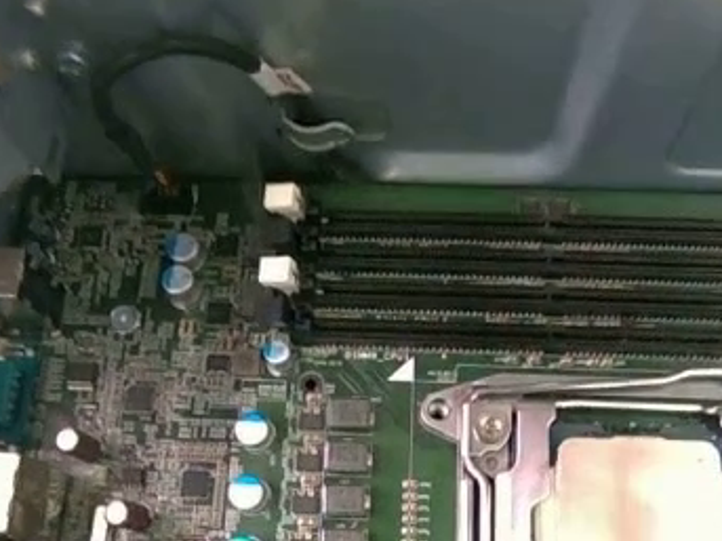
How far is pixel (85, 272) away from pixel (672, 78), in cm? 15.3 cm
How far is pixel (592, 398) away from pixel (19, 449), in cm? 14.1 cm
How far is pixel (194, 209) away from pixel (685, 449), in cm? 14.0 cm
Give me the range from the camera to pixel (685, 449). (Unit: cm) 19.1 cm
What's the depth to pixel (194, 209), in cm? 23.0 cm
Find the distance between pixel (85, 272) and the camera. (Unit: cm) 22.4 cm
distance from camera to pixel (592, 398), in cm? 20.1 cm
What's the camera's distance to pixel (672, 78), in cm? 18.3 cm
